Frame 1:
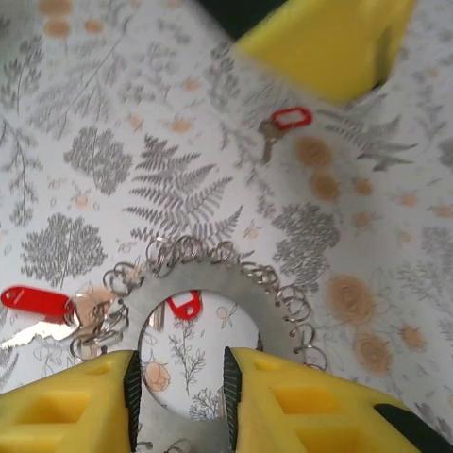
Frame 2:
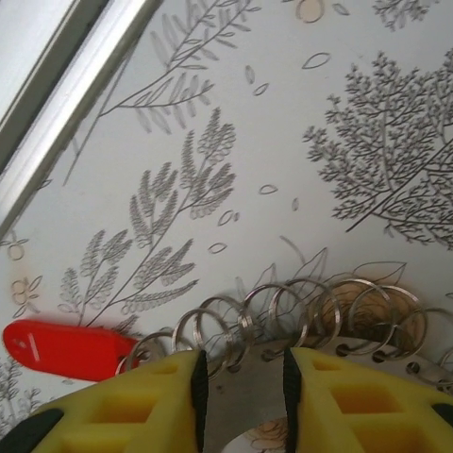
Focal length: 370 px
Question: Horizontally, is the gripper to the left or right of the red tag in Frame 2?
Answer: Right

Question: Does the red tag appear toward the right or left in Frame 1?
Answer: Left

